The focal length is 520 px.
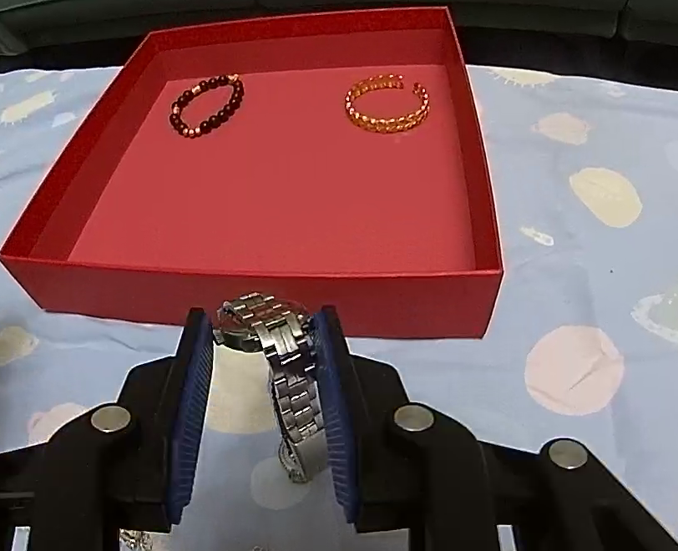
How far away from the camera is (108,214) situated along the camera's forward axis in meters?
0.299

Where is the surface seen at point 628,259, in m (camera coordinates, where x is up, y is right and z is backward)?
(0.002, 0.154, -0.242)

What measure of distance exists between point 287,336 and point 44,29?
123.9 centimetres

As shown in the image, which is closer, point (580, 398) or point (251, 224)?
point (580, 398)

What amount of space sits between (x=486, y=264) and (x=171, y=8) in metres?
0.910

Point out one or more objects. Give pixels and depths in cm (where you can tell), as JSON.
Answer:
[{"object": "orange-gold bangle", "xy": [386, 105]}, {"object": "red box", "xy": [260, 230], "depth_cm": 28.3}, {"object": "silver watch", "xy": [290, 372], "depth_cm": 12.6}, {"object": "dark bead bracelet", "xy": [209, 105]}]

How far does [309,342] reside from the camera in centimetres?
12.6

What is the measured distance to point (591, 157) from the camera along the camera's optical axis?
11.29 inches

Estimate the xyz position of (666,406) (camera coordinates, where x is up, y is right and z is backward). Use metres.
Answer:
(-0.064, 0.148, -0.193)

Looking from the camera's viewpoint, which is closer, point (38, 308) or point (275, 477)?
point (275, 477)

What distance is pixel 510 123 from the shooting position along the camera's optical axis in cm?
31.3

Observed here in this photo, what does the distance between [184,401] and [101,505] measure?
0.029m

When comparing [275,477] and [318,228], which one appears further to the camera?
[318,228]

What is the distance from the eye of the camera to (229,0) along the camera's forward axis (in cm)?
84.5

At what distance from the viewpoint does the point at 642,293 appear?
0.229m

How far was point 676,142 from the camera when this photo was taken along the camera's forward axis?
11.25 inches

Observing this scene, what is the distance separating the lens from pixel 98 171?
0.305 m

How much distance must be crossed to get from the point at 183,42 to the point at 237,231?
0.612ft
